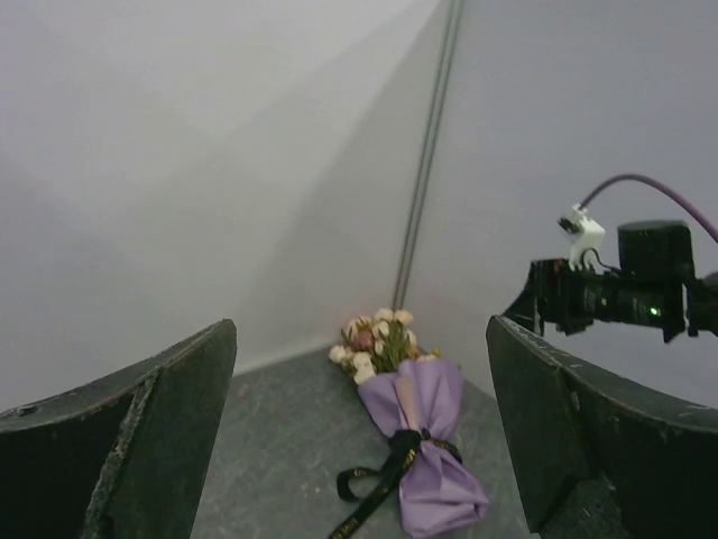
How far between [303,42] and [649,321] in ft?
2.414

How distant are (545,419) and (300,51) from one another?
871 mm

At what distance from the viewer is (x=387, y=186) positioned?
43.89 inches

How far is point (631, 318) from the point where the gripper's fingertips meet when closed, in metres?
0.449

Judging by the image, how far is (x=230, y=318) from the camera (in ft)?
3.135

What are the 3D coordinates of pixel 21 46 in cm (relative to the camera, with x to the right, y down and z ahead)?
(-45.2, -29.6, 57.3)

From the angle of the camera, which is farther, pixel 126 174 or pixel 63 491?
pixel 126 174

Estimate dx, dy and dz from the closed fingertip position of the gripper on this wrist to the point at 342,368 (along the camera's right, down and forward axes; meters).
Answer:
(-0.053, 0.217, 0.914)

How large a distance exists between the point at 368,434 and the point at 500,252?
0.508m

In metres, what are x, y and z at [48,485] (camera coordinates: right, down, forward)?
(-0.045, 0.030, 0.061)

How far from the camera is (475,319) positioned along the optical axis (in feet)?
3.659

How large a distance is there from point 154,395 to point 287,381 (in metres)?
0.941

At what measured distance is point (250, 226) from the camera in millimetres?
901

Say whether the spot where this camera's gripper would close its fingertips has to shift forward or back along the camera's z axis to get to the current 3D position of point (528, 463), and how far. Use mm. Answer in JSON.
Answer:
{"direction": "back", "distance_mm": 38}

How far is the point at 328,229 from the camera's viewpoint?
104.1 cm

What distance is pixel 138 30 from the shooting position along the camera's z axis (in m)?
0.649

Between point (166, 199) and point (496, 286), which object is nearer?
point (166, 199)

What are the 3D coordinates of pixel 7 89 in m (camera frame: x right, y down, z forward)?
(-0.478, -0.243, 0.580)

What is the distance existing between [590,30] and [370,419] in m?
0.873

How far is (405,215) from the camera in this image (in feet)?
3.940

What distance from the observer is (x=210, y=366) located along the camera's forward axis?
0.404 feet

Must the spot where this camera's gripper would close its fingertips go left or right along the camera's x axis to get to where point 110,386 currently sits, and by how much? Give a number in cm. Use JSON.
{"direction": "left", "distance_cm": 4.9}

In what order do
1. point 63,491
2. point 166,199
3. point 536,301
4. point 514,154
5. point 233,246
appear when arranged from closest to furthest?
1. point 63,491
2. point 536,301
3. point 166,199
4. point 233,246
5. point 514,154

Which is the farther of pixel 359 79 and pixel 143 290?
pixel 359 79

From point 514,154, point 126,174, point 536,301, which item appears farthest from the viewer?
point 514,154

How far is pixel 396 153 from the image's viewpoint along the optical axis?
3.576 feet

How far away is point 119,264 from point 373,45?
666 mm
